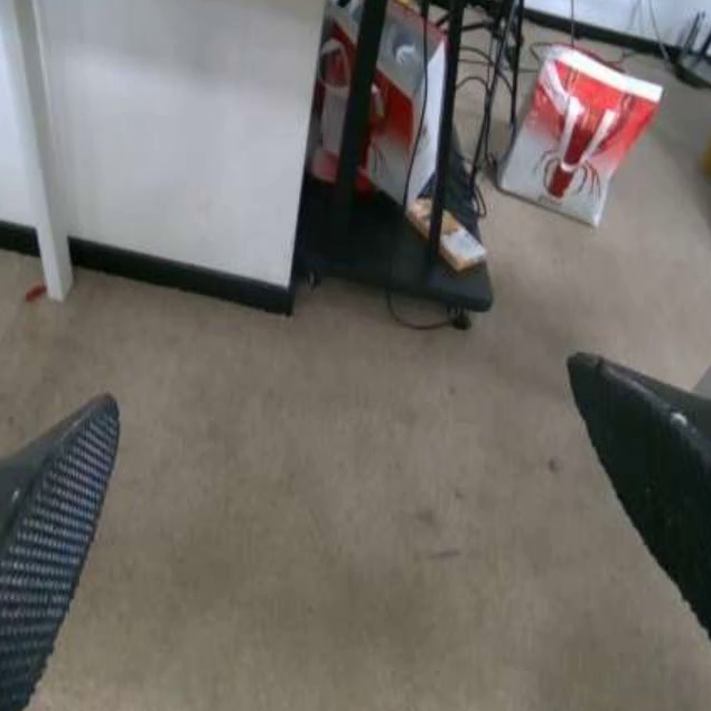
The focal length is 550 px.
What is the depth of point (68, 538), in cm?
10.6
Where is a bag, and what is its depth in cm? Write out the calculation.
Pixel: (587, 111)
Edge pixels: (525, 113), (624, 155)
Size in pixels = √((624 - 525)² + (155 - 113)²) = 108 px
True size ≈ 26.0 cm
Distance from the camera = focal length × true size / size in pixels = 550 × 26.0 / 108 = 132.4 cm
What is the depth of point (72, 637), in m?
0.648
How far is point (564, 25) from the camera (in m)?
2.619
